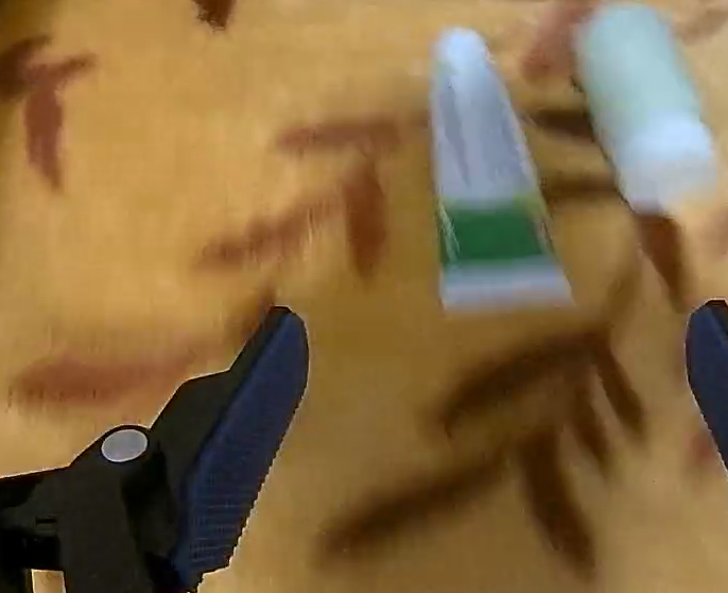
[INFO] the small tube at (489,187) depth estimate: 8.0 in.
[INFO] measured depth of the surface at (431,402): 7.3 in.
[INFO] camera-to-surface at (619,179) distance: 8.1 in.
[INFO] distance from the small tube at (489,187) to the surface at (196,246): 3.9 in.
